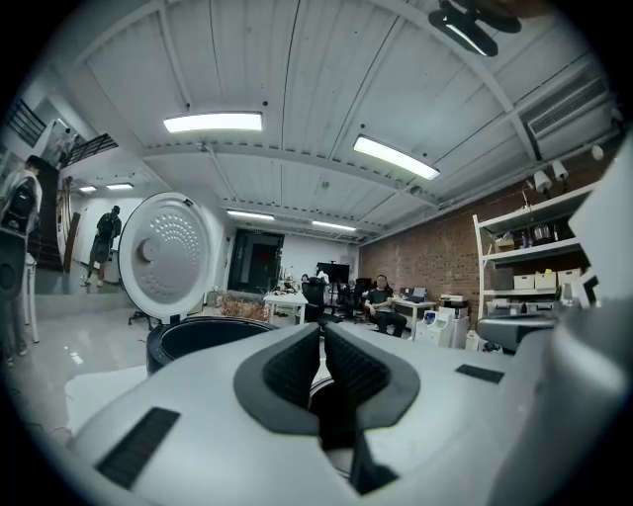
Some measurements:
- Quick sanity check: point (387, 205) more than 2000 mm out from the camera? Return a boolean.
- true
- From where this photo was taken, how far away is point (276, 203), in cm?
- approx. 365.3 cm
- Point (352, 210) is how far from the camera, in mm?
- approx. 3730 mm
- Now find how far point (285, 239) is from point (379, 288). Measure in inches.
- approx. 123.1 in
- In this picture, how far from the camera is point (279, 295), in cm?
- approx. 231.9 cm
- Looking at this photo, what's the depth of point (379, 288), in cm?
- approx. 281.4 cm
